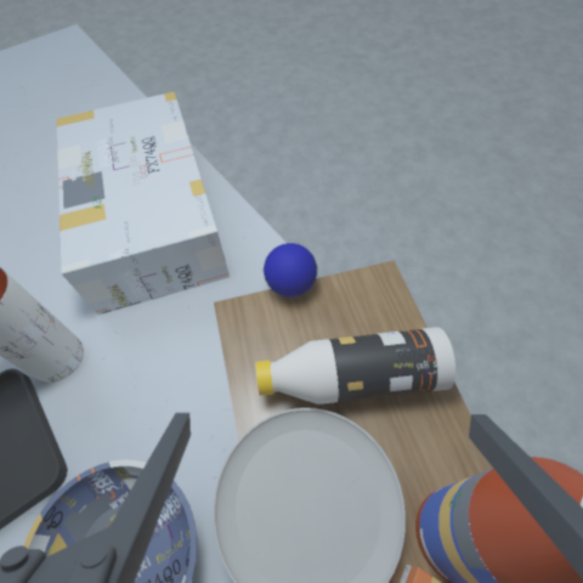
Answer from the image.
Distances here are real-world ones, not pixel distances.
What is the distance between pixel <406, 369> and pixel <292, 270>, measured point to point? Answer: approx. 139 mm
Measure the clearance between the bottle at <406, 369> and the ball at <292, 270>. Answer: approx. 58 mm
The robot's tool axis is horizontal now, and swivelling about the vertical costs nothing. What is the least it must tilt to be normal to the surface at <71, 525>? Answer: approx. 46 deg
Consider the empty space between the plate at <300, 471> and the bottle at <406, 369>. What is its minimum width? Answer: approx. 5 mm
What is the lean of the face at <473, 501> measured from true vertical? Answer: approx. 0 deg
